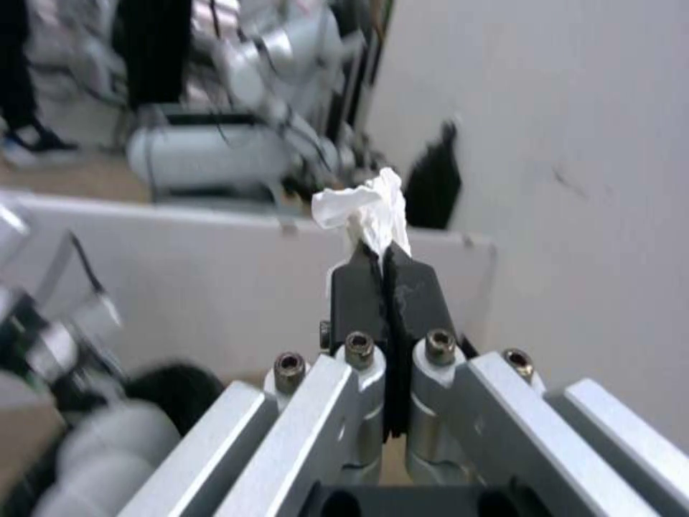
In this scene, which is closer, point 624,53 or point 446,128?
point 624,53

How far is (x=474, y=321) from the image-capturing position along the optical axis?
1473 millimetres

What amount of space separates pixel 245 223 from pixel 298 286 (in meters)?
0.225

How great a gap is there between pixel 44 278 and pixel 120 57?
1.972m

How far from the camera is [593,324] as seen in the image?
42.84 inches

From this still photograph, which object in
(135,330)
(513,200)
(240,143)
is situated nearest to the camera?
(135,330)

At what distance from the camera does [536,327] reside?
1.242 m

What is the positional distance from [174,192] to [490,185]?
1190mm

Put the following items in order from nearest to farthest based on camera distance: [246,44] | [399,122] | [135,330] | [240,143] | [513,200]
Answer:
[135,330], [246,44], [240,143], [513,200], [399,122]

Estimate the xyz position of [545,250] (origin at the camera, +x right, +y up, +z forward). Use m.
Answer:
(0.702, 0.022, 1.228)

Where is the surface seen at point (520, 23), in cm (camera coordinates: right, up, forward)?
(67.1, 67.7, 133.4)

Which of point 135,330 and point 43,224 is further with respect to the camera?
point 135,330

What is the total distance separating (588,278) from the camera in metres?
1.103

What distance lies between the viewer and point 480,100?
1.489 metres

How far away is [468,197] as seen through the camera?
1529 mm

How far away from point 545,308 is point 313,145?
90.0cm

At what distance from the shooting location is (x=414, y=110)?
73.18 inches

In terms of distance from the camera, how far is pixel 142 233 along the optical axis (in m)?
0.775

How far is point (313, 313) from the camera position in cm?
108.1

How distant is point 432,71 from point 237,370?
1.402 m

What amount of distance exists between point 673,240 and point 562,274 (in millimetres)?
294

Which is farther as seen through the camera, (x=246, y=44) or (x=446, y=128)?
(x=446, y=128)

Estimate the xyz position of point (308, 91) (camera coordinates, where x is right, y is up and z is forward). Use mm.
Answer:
(-127, 435, 1215)
